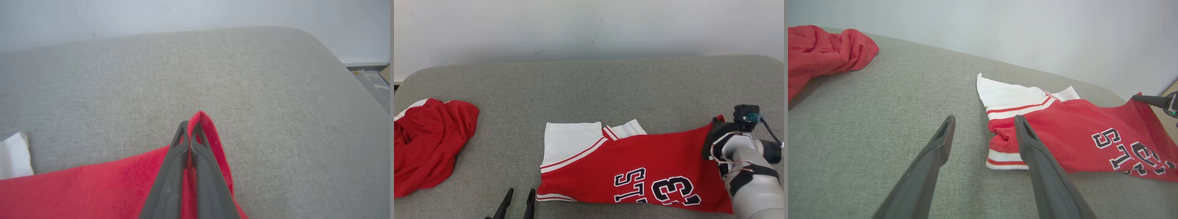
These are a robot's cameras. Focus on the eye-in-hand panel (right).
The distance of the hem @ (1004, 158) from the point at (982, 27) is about 56.1 cm.
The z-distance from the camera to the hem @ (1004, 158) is 13.6 cm.
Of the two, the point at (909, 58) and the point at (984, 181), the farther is the point at (909, 58).
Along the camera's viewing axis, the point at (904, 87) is 19.9 cm out.
